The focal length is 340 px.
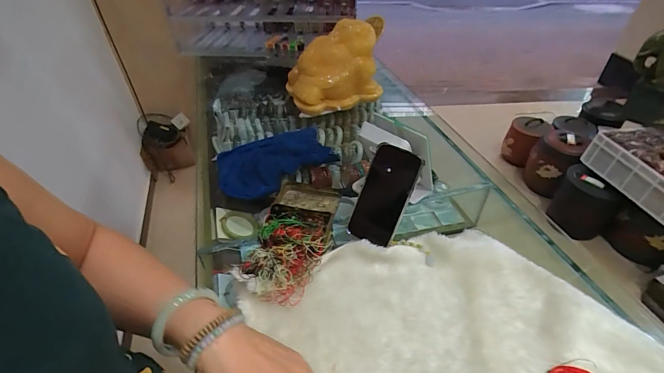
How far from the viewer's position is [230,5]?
108.1 centimetres

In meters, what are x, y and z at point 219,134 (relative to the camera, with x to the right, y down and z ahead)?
(-0.288, -0.132, 0.881)

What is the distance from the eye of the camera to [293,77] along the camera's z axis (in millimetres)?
871

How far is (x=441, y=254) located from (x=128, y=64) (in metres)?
2.03

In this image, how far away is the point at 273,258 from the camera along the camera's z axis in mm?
488

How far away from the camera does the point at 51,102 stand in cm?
116.7

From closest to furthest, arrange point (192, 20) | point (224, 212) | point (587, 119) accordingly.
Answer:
point (224, 212)
point (192, 20)
point (587, 119)

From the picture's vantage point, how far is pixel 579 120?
2.10 m

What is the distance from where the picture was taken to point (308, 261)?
0.49 meters

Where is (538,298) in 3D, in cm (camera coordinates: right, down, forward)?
(28.1, 15.3, 46.4)

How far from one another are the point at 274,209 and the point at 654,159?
5.290 ft

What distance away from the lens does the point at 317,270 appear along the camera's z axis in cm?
49.4

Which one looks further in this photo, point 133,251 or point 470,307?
point 470,307

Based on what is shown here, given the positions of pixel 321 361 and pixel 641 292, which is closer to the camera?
pixel 321 361

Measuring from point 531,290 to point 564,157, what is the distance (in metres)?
1.54

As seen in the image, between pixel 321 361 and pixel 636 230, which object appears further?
pixel 636 230

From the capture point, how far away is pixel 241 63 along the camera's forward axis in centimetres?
123.4

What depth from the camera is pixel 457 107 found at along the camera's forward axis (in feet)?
8.25

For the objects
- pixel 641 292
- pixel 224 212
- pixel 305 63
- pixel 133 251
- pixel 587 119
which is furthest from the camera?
pixel 587 119

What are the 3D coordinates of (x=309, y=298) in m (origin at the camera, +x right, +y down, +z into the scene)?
(-0.031, 0.155, 0.476)

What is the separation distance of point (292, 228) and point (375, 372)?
0.23 meters

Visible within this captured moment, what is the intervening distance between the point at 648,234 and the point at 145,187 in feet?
7.48

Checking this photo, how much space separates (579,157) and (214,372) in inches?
73.62
